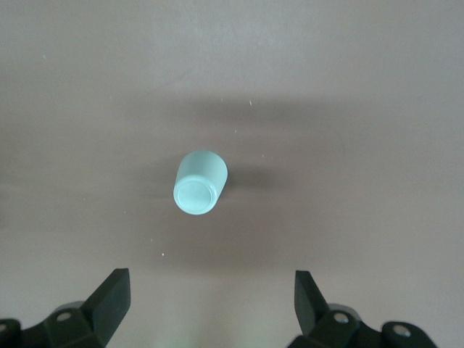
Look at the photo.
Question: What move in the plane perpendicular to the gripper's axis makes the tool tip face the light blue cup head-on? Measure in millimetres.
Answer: left by 28 / up by 39

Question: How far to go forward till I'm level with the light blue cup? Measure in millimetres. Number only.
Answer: 202

